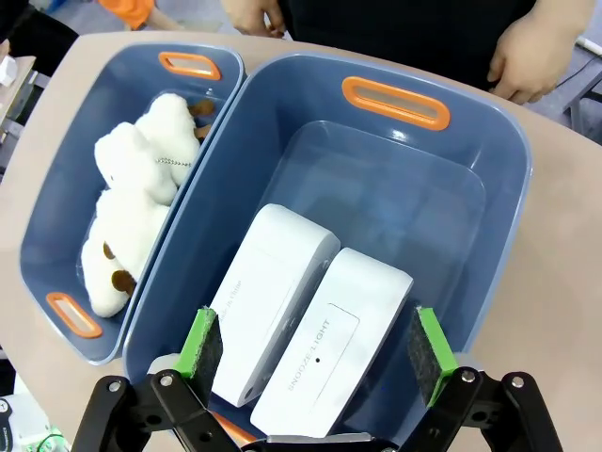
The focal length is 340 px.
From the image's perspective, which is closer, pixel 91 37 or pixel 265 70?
pixel 265 70

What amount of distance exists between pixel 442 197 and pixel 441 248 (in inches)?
1.65

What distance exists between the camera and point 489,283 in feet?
0.525

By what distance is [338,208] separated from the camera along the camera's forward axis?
11.19 inches

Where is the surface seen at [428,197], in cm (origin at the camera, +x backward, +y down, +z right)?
(-26.4, -2.9, 10.3)

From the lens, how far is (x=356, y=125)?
0.940ft

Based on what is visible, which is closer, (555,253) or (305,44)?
(555,253)

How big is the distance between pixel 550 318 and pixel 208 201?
0.288m

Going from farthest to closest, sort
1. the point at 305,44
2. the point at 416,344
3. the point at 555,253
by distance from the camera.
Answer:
the point at 305,44 > the point at 555,253 > the point at 416,344

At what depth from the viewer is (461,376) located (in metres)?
0.093

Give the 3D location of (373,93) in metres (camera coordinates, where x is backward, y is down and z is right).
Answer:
(-0.229, -0.101, 0.052)

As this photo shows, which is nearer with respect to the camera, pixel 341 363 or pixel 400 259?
pixel 341 363

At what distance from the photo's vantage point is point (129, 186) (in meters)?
0.263

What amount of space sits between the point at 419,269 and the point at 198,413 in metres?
0.214

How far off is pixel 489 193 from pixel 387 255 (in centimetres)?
9.8

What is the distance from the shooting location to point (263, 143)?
0.275 m

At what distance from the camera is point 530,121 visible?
256mm

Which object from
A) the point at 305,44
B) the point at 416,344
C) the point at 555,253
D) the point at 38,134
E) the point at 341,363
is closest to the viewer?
the point at 416,344

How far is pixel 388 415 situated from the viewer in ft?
0.773

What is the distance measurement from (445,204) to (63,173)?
388 millimetres

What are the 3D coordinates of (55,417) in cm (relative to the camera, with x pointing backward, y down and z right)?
(-34.4, 26.6, -35.5)

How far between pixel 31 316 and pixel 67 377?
0.128m

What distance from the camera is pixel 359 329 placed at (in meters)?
0.196
